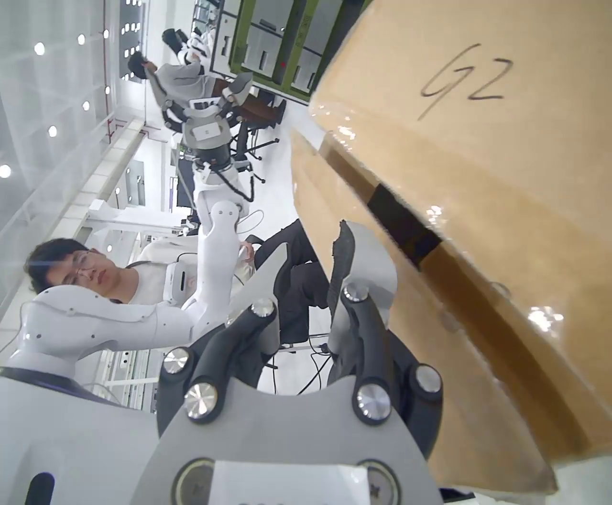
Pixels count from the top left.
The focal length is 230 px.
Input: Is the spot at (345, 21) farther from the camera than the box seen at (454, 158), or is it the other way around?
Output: The spot at (345, 21) is further.
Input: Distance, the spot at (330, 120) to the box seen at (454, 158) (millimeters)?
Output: I'd say 127 mm.
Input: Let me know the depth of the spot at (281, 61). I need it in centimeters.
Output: That's 144.5 cm.
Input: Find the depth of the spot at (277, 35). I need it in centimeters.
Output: Somewhere near 144.2 cm.
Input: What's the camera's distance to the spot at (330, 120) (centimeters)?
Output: Roughly 20.2 cm.
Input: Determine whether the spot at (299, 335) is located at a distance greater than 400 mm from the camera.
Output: yes
